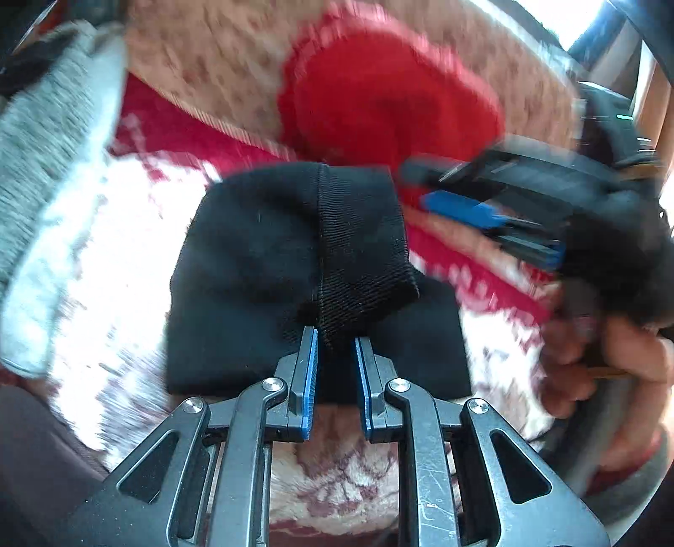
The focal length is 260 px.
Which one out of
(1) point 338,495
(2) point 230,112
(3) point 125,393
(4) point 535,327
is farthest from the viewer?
(2) point 230,112

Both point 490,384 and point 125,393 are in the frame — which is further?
point 490,384

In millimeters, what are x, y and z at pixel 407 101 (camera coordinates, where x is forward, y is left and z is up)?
(303, -106, 252)

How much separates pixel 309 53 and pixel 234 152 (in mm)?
193

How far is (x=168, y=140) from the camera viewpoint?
0.269 metres

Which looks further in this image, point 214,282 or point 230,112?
point 230,112

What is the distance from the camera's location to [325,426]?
169 mm

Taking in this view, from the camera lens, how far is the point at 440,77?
0.281 m

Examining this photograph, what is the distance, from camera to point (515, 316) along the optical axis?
337mm

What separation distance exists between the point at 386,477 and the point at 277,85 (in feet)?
1.879

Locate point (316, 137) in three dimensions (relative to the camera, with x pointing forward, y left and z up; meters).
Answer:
(0.359, 0.028, 0.213)

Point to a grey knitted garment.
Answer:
(46, 139)

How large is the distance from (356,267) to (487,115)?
0.402 metres

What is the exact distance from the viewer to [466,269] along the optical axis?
347mm

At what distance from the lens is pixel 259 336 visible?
0.442ft

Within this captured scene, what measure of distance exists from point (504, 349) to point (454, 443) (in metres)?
0.286

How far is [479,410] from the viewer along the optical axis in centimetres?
6.4

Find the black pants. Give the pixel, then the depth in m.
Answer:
(295, 261), 0.145 m

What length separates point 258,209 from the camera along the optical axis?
15.9 centimetres
